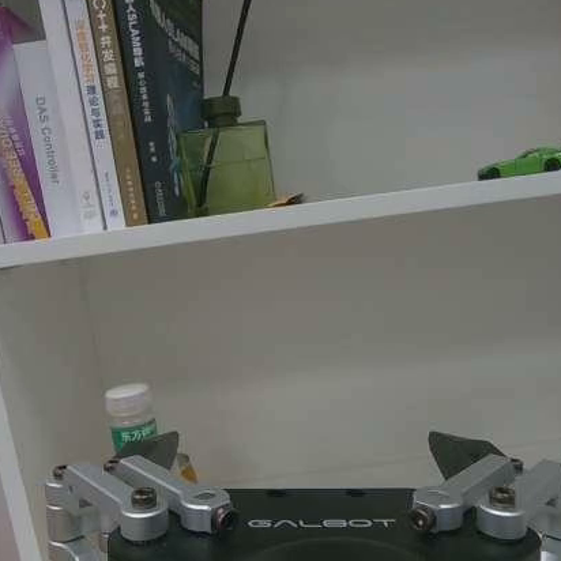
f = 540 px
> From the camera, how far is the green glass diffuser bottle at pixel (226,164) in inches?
Approx. 20.8 in.
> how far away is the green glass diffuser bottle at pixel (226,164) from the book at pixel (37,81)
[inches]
Approx. 7.1 in.
